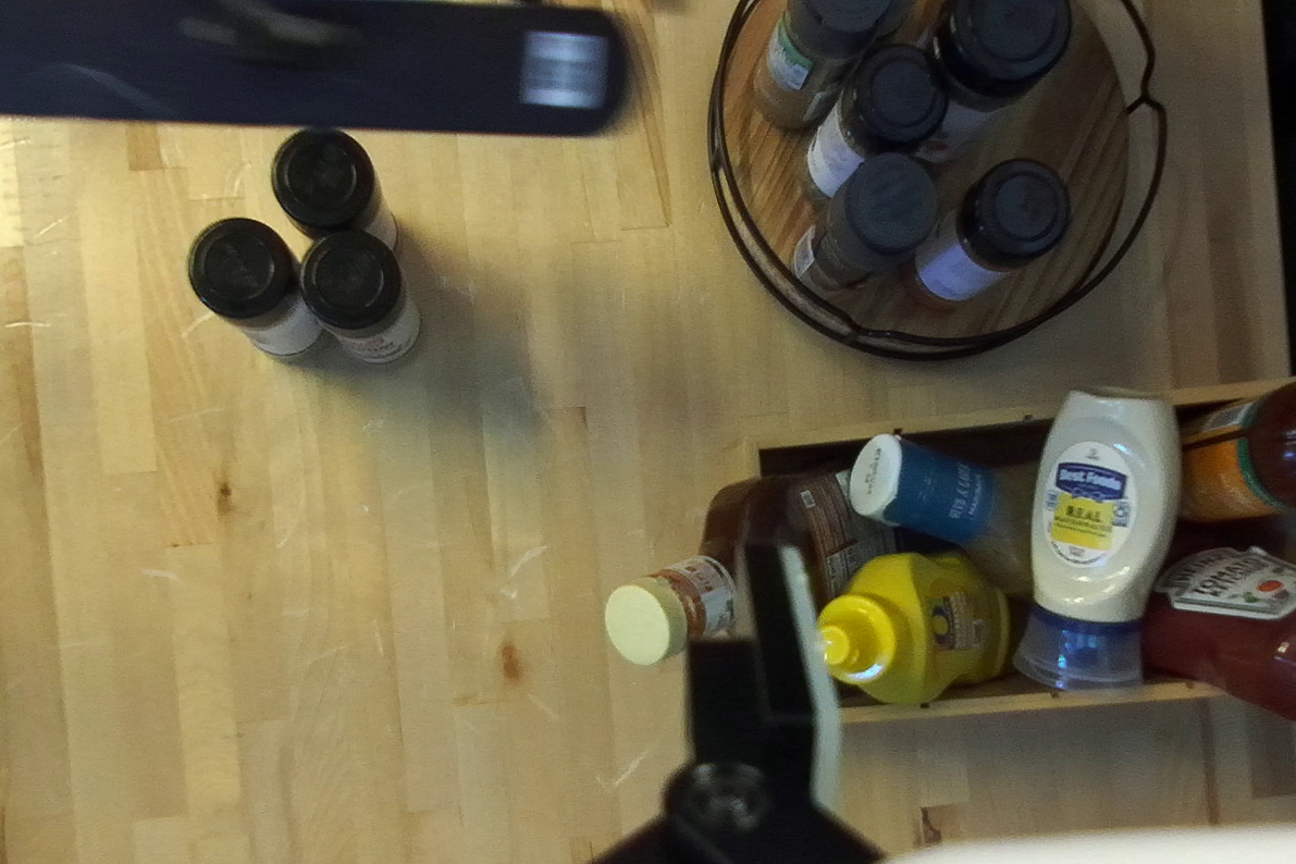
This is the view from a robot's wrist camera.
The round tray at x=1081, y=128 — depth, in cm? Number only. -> 62.5
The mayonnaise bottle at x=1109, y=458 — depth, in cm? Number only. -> 50.9
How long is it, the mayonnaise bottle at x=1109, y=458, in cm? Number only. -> 13.8
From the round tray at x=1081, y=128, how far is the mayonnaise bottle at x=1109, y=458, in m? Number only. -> 0.227
